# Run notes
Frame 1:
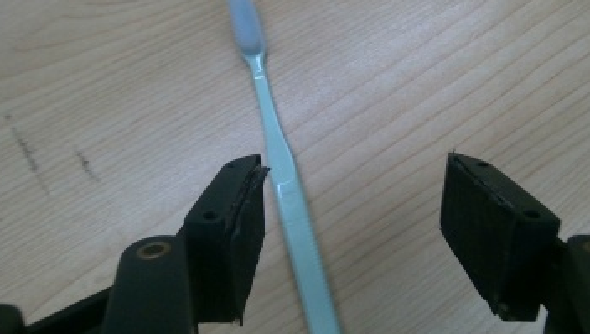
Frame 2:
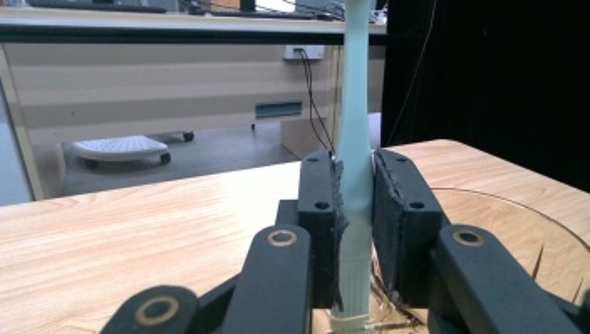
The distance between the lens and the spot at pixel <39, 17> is 109.1 centimetres.
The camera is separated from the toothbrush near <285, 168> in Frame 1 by 16.3 centimetres.
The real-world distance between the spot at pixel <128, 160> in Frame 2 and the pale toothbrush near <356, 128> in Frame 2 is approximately 221.1 centimetres.
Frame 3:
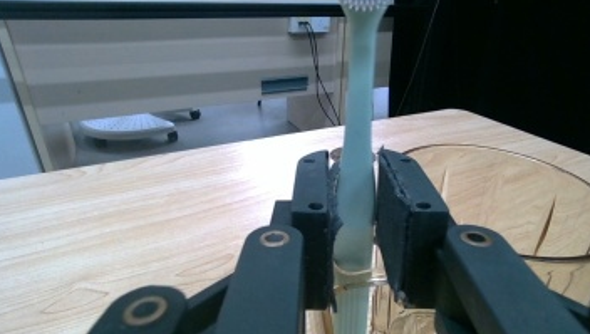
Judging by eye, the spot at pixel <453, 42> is 142.1 centimetres from the camera.
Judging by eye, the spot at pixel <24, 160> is 135.7 centimetres from the camera.
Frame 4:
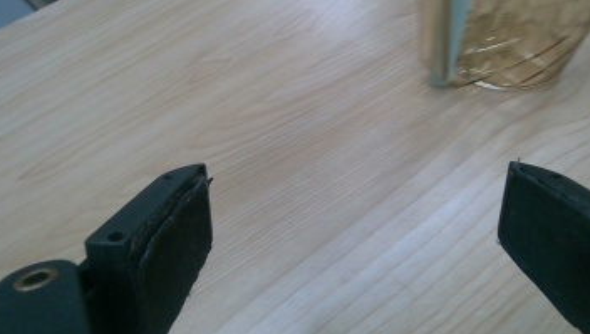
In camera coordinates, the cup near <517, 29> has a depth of 17.6 centimetres.
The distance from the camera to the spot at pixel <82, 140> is 25.6 centimetres.
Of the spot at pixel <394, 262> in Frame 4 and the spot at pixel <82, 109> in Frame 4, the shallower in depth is the spot at pixel <394, 262> in Frame 4.
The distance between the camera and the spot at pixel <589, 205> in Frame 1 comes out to 15.6 centimetres.
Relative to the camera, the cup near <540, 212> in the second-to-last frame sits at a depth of 14.5 centimetres.
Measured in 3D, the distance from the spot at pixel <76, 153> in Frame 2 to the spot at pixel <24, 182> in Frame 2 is 68.9 centimetres.
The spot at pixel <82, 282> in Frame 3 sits 22.8 centimetres from the camera.
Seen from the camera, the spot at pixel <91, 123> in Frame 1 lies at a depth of 17.1 centimetres.
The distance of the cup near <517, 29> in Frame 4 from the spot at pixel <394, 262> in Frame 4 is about 13.3 centimetres.
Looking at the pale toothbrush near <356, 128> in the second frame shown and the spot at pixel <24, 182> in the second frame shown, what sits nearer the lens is the pale toothbrush near <356, 128> in the second frame shown.
